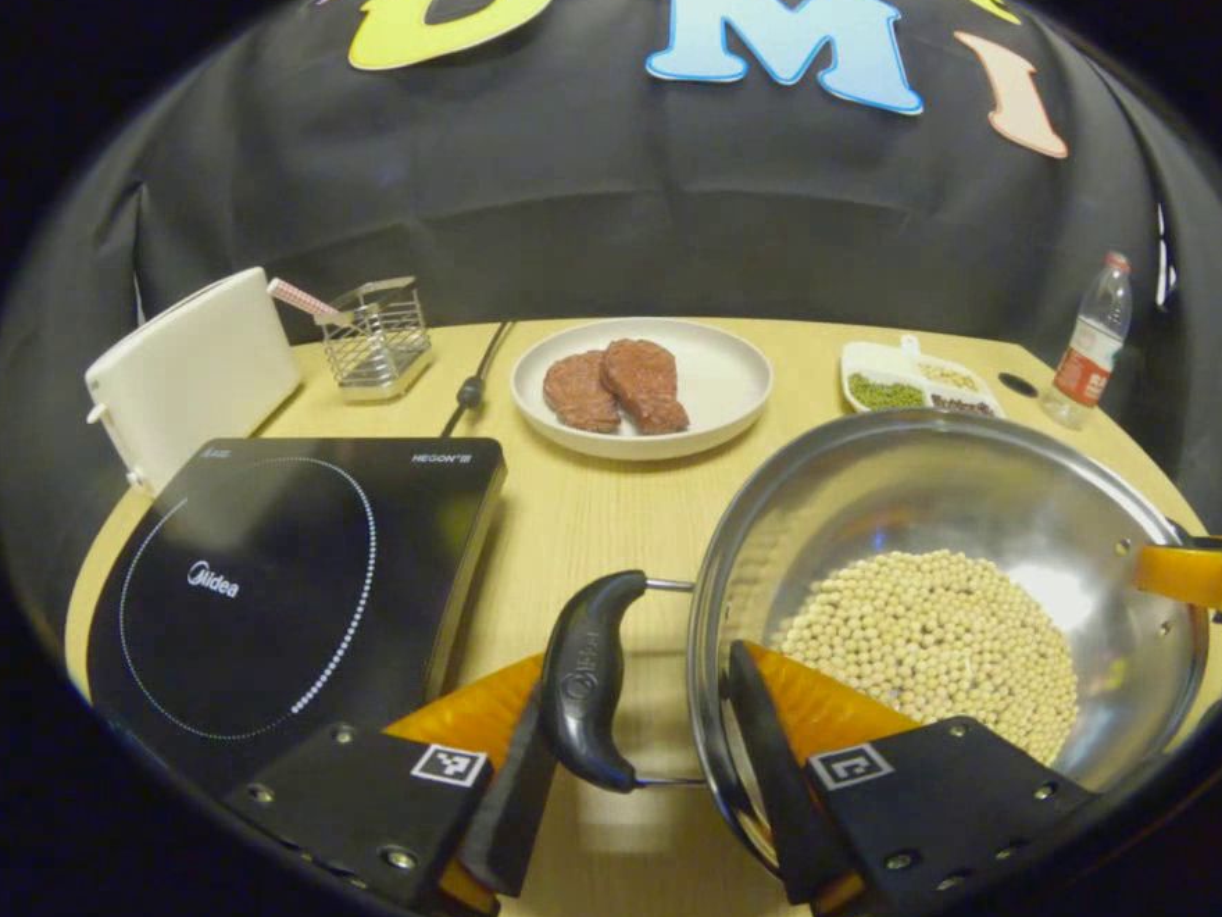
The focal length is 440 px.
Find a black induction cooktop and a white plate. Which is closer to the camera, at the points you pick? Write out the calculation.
Black induction cooktop: at (286, 585), depth: about 14.0 cm
White plate: at (725, 370), depth: about 39.3 cm
Depths: 14.0 < 39.3
Closer: black induction cooktop
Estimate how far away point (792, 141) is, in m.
0.394
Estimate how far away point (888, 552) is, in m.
0.221
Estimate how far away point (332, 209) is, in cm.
39.7
